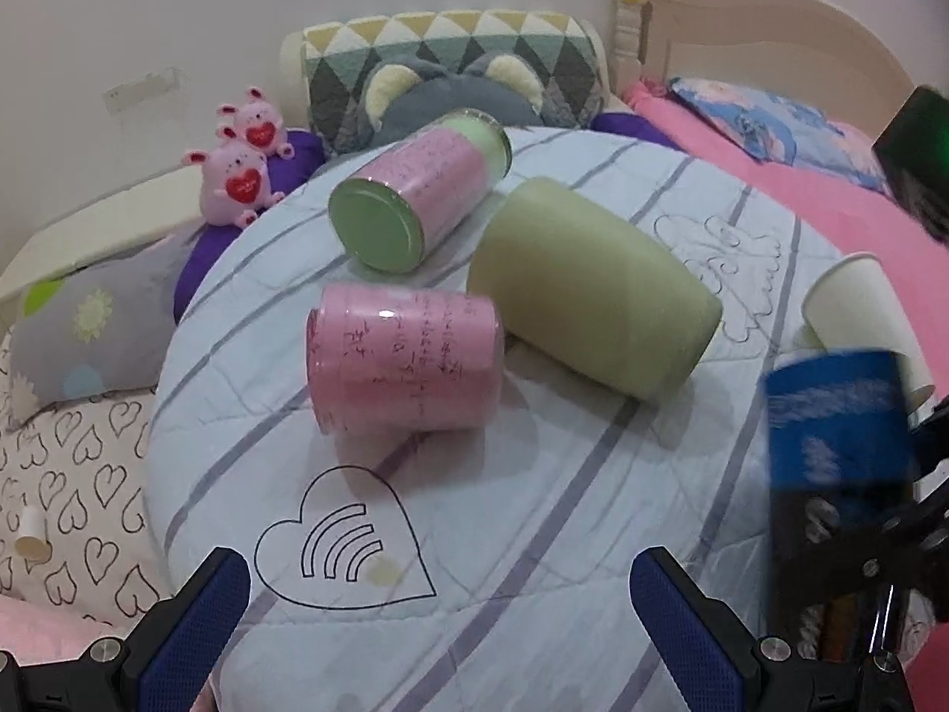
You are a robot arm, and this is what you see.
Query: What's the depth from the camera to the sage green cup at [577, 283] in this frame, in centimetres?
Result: It's about 17.7 cm away.
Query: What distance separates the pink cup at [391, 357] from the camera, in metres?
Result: Around 0.160 m.
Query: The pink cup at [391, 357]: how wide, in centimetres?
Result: Something like 7.1 cm.
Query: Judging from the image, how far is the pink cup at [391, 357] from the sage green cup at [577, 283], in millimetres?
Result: I get 83 mm.
